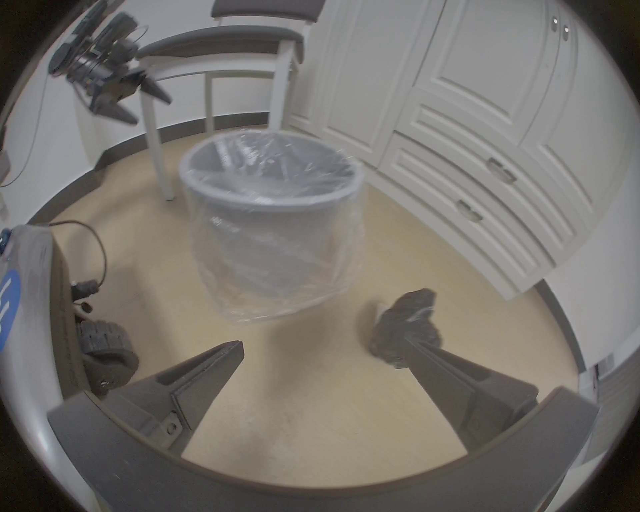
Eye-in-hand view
[request] How much distance separates the camera from the surface at (x=394, y=339), in centimeters? Roughly is fine. Just the number.
[reply] 20
[request] How much distance separates the camera from the surface at (x=438, y=249), in centimeters? Roughly is fine. Just the number.
[reply] 56
[request] How much distance separates the camera from the surface at (x=310, y=407), in centimeters? Roughly is fine. Just the number.
[reply] 22
[request] How much distance separates the camera from the surface at (x=228, y=395), in centimeters? Roughly is fine. Just the number.
[reply] 20
[request] How much distance separates the camera from the surface at (x=166, y=317), in centimeters? Roughly is fine. Just the number.
[reply] 25
[request] How much distance separates the camera from the surface at (x=219, y=121), in centimeters? Roughly is fine. Just the number.
[reply] 84
[request] How far off is the surface at (x=188, y=336) from whoever took this picture, in centimeters? Roughly is fine. Just the number.
[reply] 24
